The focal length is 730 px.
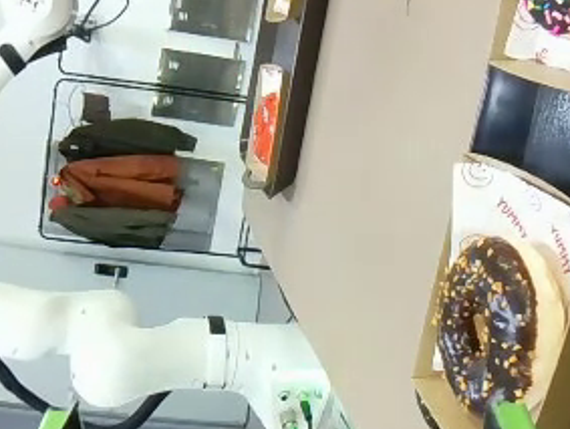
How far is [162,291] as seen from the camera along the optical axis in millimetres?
4533

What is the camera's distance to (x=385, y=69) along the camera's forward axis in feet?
2.10

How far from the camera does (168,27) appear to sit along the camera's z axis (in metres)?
3.85

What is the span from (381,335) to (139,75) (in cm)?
355.0

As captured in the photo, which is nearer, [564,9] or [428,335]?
[564,9]

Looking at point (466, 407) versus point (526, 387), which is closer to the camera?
point (526, 387)

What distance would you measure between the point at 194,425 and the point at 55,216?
173.3 cm

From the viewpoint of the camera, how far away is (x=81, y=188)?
4.01 m

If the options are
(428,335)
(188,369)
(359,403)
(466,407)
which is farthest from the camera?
(188,369)

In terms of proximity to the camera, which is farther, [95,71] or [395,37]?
[95,71]

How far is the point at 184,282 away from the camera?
454.1 cm

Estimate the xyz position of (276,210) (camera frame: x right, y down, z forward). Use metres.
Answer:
(-0.011, -0.005, 0.968)

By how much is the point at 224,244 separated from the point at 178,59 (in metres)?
1.18

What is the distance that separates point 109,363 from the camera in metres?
0.99

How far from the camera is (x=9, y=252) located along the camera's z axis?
4.18 m

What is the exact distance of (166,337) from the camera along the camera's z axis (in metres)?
1.05

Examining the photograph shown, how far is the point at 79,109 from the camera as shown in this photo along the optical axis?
12.995 ft

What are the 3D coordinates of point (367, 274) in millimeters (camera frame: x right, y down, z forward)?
(71, 52, 626)

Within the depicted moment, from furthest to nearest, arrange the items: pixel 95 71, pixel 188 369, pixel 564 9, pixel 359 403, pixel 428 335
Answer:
1. pixel 95 71
2. pixel 188 369
3. pixel 359 403
4. pixel 428 335
5. pixel 564 9

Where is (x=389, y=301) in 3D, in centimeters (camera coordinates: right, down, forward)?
(8.3, 6.9, 57.3)

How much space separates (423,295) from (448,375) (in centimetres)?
13.0

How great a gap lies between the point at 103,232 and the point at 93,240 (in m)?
0.10

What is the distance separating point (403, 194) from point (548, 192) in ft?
0.80
